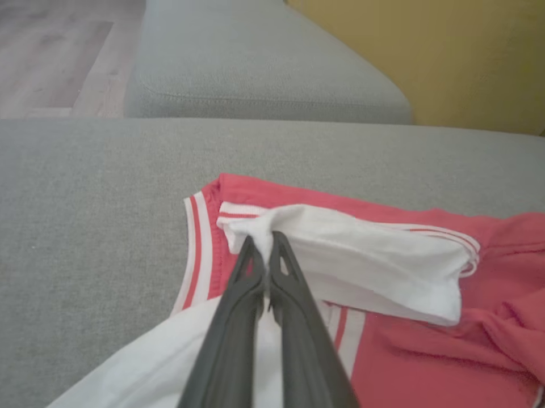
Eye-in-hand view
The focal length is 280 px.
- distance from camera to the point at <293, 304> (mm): 73
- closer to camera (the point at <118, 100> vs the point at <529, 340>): point at <529, 340>
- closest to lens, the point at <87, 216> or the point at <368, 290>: point at <368, 290>
